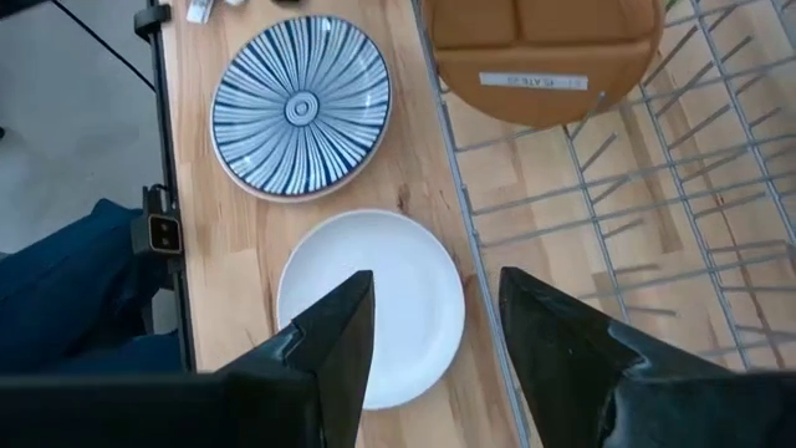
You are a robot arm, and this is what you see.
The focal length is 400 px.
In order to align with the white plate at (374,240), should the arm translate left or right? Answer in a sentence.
To center on the white plate at (374,240), the arm must translate left.
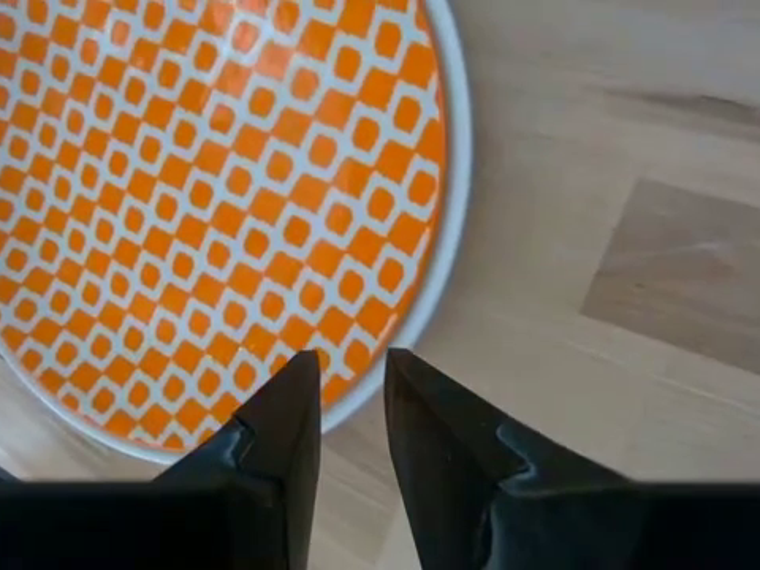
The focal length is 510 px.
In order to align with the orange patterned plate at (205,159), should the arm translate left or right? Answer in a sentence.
To center on the orange patterned plate at (205,159), the arm must translate left.
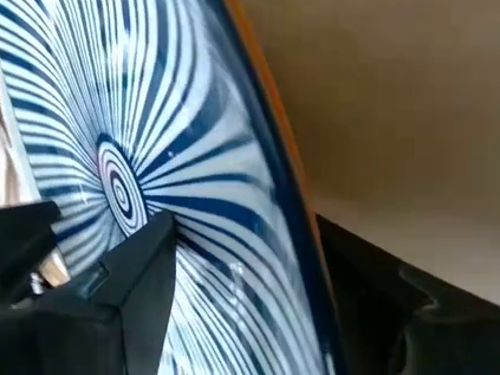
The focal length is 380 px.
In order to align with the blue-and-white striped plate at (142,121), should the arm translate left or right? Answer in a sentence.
To center on the blue-and-white striped plate at (142,121), the arm must translate left.
